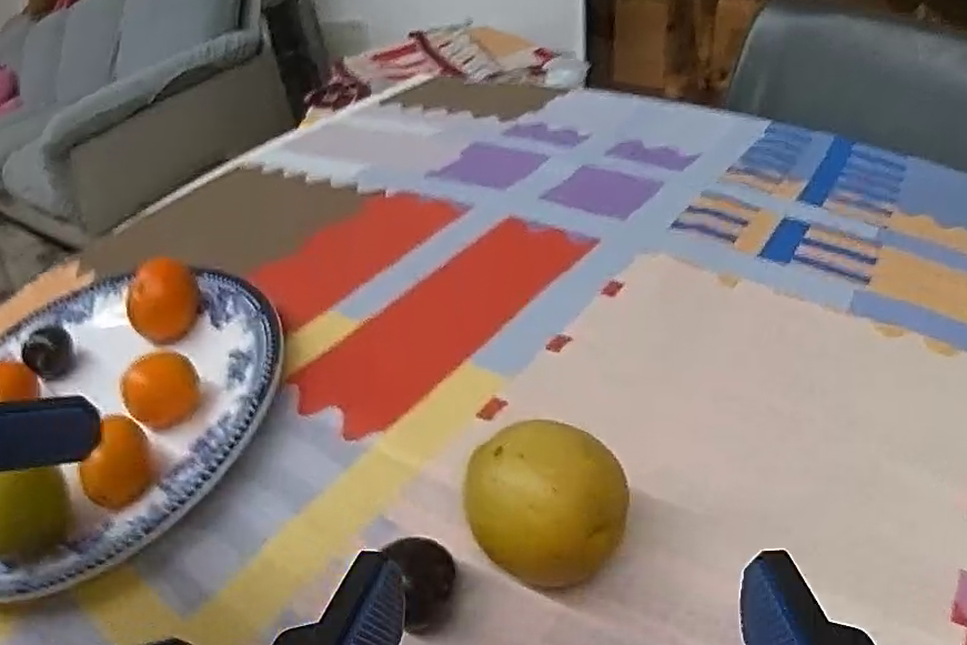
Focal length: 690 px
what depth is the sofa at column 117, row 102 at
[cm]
139.2 cm

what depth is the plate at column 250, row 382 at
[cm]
26.3 cm

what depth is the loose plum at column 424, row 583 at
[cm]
18.4 cm

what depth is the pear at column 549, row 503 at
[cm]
17.9 cm

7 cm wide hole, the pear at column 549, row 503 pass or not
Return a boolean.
true

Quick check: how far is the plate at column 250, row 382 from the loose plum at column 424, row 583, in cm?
13.4 cm

